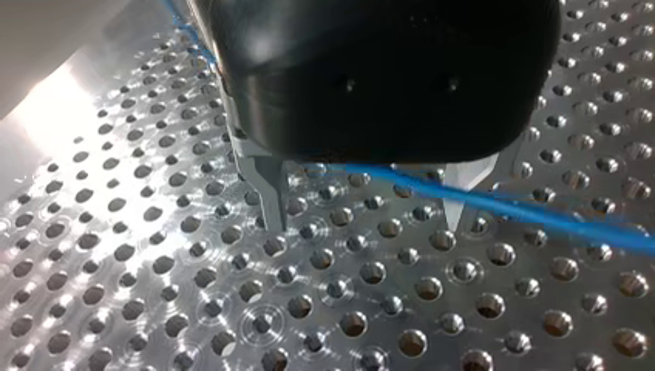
Prompt: What is the distance between the camera and the surface at (226, 286)? (in cm) Roughly is fine. Leave out the unit.
Response: 18

Prompt: Quick one: depth of the surface at (102, 135)? (in cm) Roughly is fine. Leave out the unit.
Response: 24

Prompt: whether the surface at (16, 127) is farther from the viewer than the surface at (569, 340)
Reply YES or NO.
Response: YES

